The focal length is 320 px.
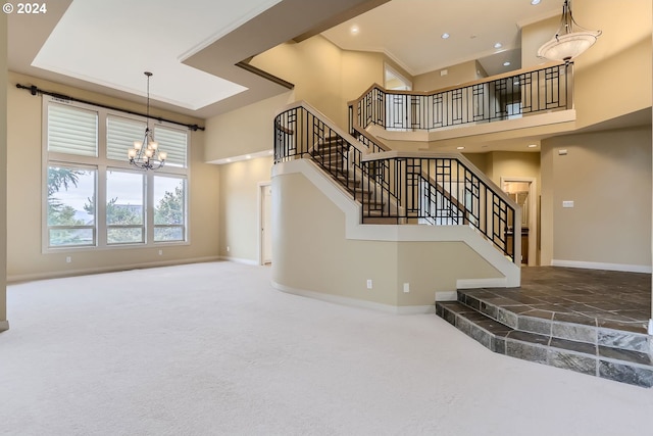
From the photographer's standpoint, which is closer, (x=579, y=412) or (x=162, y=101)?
(x=579, y=412)

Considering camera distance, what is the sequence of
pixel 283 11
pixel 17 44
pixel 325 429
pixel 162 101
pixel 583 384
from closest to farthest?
pixel 325 429 < pixel 583 384 < pixel 283 11 < pixel 17 44 < pixel 162 101

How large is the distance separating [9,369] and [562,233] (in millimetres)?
8368

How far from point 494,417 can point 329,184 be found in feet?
11.4

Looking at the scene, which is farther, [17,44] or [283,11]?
[17,44]

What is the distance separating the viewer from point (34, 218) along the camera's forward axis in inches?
252

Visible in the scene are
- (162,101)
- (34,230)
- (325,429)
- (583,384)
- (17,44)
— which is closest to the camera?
(325,429)

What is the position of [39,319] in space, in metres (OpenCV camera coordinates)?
(-3.63, 1.28, 4.00)

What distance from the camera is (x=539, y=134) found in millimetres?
6402

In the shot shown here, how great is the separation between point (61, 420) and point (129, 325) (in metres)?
1.92

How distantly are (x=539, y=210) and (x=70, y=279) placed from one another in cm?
1126

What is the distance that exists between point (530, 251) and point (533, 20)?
5.64 m

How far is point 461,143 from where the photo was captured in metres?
7.45

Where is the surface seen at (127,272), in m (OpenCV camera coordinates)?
(-4.68, 1.27, 7.43)

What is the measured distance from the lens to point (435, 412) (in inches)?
83.3

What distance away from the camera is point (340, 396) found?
2295mm

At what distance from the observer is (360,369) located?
271cm

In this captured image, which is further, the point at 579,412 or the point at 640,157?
the point at 640,157

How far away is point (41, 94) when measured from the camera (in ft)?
21.3

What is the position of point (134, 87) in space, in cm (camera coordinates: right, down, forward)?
(-439, -298, 722)

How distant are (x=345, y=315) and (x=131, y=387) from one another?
2.52m

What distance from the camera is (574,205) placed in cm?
625

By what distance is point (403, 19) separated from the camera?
754cm
